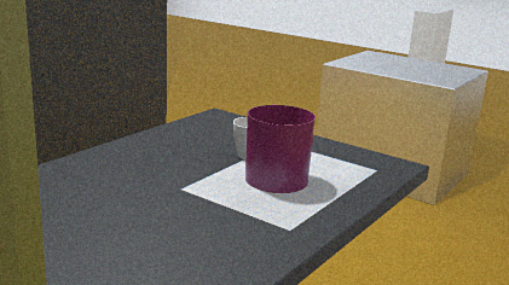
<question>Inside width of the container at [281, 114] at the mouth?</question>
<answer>4 inches</answer>
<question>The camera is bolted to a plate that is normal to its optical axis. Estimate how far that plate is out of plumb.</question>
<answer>20 degrees</answer>
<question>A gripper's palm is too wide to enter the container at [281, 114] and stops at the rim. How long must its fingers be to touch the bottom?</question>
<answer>5 inches</answer>
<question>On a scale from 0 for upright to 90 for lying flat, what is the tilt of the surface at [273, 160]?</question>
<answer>1 degree</answer>
